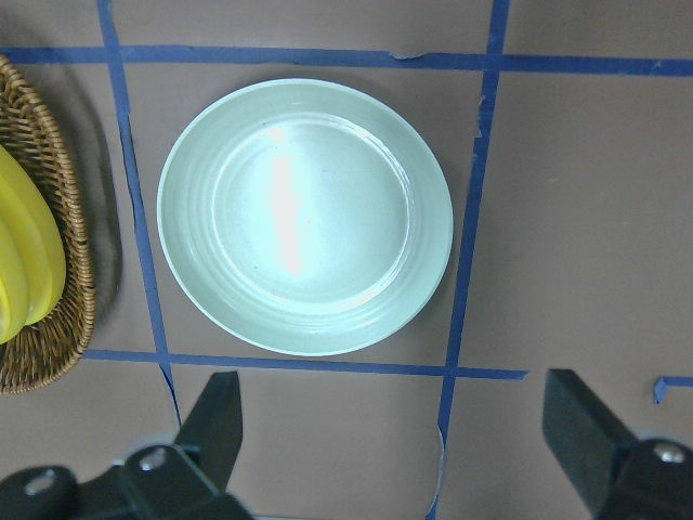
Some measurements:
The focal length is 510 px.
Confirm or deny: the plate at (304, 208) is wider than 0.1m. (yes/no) Yes
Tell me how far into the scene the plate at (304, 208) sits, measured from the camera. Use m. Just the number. 0.351
